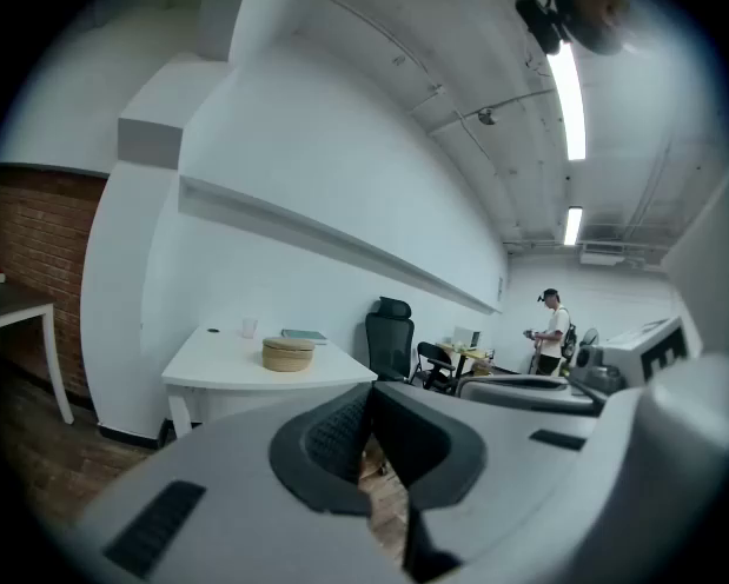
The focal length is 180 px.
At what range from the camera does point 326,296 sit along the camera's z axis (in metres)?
1.250

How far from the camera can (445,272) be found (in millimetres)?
1899

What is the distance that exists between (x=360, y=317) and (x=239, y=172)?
4.155 ft

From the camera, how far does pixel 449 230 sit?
1913mm

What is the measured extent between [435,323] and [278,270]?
6.095ft

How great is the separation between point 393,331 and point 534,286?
439.0 centimetres

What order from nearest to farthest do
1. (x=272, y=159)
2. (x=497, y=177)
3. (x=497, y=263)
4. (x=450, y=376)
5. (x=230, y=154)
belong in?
(x=230, y=154), (x=272, y=159), (x=450, y=376), (x=497, y=177), (x=497, y=263)

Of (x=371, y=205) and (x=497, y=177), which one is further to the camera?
(x=497, y=177)

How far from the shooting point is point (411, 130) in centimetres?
144.9

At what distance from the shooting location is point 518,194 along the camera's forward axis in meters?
2.166

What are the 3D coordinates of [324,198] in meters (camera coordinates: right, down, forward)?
(-0.249, -0.580, 1.011)

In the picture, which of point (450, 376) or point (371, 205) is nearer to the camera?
point (371, 205)

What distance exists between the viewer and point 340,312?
4.353 ft

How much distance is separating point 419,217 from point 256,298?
151.5 cm

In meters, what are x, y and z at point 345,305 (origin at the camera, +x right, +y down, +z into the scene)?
(-0.144, 0.104, 1.345)

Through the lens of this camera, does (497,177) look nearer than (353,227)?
No

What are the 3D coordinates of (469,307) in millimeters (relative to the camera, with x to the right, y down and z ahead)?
(1785, 273, 2755)

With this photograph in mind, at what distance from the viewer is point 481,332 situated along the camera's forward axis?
6.991 feet

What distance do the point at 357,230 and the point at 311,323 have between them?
0.716 meters

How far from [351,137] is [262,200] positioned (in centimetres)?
83.8

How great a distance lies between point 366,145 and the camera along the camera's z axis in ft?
3.785

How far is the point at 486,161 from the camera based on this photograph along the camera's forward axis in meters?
1.729

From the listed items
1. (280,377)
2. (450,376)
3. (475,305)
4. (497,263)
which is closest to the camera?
(280,377)
